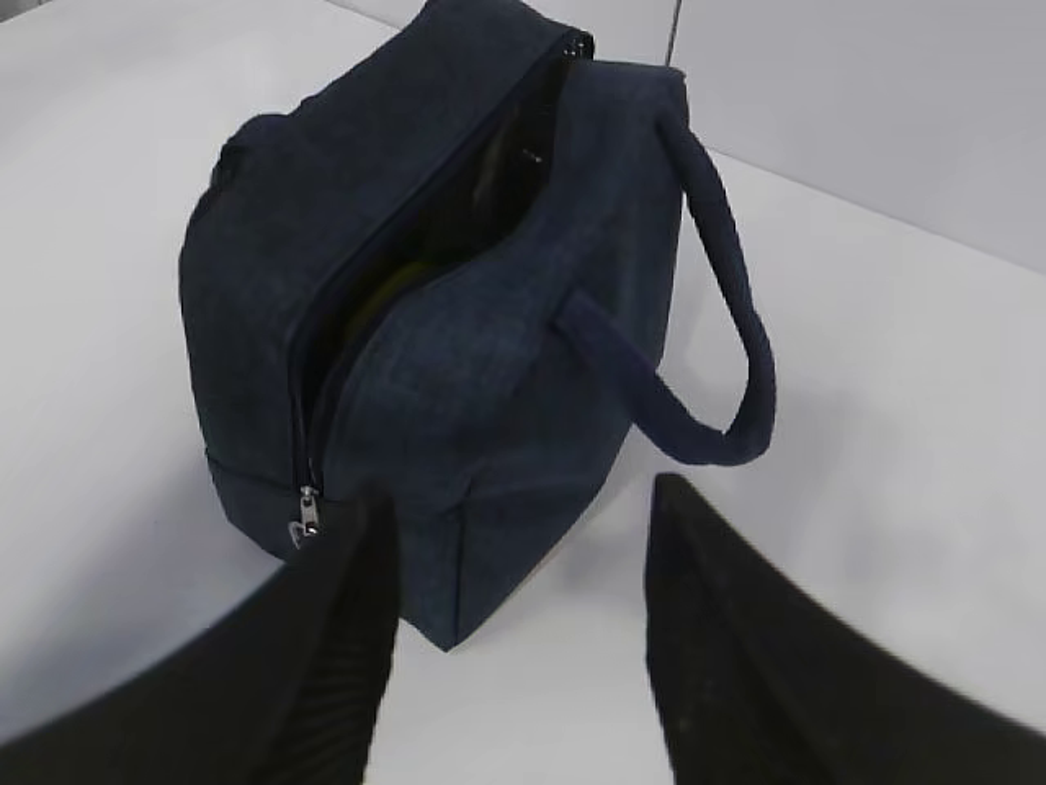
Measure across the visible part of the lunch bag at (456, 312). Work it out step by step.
True size ≈ 22.5 cm
Opposite edges: (209, 468), (708, 156)
Size in the image = √((708 - 209)² + (468 - 156)²) = 589 px
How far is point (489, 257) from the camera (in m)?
0.260
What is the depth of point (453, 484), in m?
0.257
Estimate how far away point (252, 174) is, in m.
0.255
